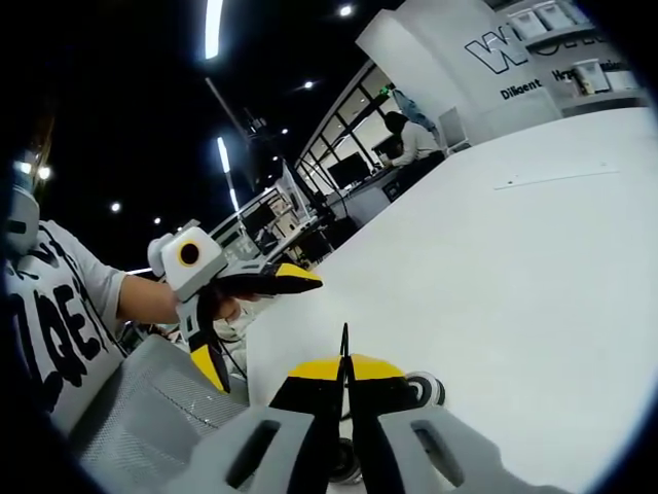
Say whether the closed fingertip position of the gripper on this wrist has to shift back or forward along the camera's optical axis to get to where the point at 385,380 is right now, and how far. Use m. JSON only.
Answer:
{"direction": "back", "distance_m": 0.048}

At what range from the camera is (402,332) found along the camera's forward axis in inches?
8.88

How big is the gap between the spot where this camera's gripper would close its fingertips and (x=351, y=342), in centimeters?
15.2

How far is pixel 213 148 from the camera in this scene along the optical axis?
2.803 metres

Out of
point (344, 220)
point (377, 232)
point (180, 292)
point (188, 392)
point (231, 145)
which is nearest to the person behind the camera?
point (180, 292)

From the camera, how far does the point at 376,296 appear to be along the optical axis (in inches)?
12.78

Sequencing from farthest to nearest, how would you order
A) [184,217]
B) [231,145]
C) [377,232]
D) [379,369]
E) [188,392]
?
[184,217]
[231,145]
[377,232]
[188,392]
[379,369]

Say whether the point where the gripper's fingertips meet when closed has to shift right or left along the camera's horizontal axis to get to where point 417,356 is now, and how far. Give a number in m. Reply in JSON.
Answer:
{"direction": "right", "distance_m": 0.071}

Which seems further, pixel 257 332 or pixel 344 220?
pixel 344 220

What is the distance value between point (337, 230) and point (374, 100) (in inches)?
97.74

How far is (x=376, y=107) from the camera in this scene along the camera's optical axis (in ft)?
10.314

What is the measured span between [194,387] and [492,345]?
40.1 cm

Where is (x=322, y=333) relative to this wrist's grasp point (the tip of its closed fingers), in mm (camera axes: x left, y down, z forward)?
(32, 65, 201)

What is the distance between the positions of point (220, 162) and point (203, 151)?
493 millimetres

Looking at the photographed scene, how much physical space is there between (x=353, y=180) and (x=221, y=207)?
3.349 meters

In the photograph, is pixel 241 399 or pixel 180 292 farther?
pixel 241 399

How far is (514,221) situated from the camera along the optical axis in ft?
0.777

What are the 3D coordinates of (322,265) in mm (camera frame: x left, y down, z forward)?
(55, 36, 677)

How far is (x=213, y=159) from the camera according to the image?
302.8 centimetres

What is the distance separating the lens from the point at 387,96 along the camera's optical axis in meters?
2.872

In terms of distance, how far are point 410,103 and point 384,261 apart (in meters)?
2.307

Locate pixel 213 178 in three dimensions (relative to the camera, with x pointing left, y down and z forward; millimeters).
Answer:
(2413, -1423, 3472)

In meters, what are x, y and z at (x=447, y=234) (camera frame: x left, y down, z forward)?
(-0.186, -0.033, 0.344)

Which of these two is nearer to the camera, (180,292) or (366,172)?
(180,292)

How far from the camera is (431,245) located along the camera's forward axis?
0.353m

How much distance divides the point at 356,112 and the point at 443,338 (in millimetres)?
4282

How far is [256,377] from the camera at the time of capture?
314 millimetres
